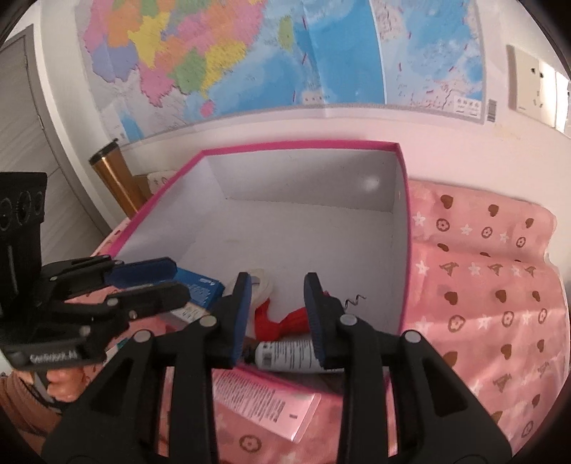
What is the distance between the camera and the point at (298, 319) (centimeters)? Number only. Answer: 19.0
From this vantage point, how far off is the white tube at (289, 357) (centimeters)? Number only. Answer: 14.9
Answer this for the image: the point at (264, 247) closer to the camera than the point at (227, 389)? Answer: no
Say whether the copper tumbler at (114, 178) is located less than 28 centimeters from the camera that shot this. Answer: no
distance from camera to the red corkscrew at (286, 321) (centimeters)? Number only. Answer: 19.5
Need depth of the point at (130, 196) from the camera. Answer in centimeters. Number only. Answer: 43.5
